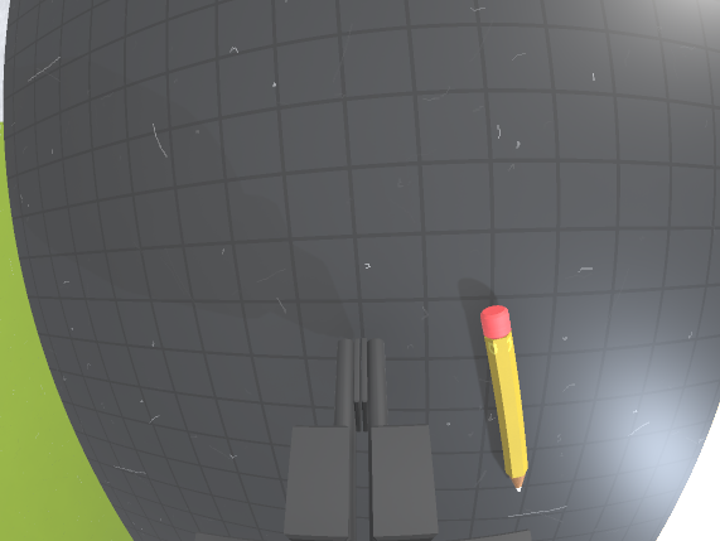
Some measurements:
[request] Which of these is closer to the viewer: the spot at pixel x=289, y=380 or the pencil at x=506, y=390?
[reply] the pencil at x=506, y=390
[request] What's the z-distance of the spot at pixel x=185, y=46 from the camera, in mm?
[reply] 133mm
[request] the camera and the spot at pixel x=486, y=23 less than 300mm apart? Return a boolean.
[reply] true
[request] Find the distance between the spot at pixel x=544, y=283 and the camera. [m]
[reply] 0.136m
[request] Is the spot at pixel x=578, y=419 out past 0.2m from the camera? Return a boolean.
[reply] false
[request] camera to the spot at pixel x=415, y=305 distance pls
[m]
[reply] 0.146m
